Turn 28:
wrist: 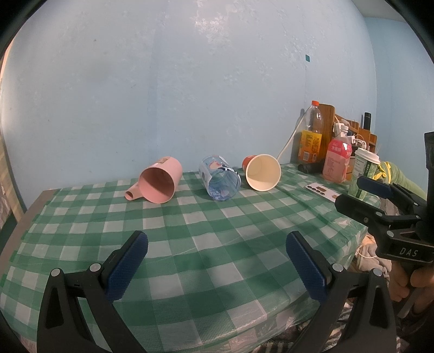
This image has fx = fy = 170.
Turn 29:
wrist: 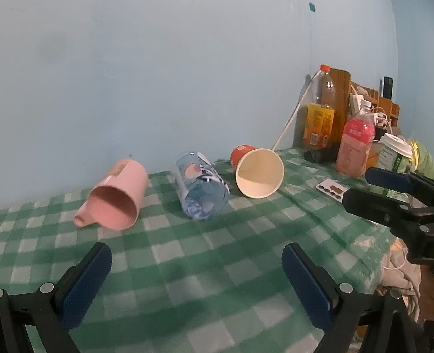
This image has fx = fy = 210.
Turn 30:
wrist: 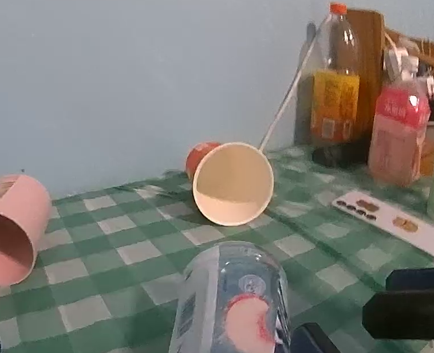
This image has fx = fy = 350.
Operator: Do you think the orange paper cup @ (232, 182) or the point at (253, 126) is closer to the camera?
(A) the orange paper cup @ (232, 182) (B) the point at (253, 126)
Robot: (A)
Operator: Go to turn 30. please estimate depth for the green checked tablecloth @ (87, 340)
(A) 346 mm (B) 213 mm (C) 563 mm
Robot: (B)
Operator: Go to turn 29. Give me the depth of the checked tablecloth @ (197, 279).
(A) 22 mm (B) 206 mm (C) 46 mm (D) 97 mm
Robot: (B)
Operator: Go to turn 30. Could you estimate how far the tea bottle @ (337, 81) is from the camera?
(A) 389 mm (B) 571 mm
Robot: (B)
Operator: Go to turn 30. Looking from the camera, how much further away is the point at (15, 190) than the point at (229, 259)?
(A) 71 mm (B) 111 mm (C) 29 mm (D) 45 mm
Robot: (A)
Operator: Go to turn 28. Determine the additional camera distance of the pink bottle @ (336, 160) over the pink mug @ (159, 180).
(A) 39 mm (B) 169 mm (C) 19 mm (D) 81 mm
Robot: (D)
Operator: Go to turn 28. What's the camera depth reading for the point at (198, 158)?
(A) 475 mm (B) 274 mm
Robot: (A)
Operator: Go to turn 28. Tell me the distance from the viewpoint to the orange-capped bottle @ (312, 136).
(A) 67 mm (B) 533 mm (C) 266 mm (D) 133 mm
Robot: (B)
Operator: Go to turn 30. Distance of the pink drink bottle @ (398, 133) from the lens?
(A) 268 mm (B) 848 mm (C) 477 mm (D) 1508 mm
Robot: (C)
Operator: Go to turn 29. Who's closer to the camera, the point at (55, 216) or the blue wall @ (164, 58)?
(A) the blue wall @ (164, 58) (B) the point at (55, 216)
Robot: (B)
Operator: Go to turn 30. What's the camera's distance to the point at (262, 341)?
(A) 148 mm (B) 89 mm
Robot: (A)
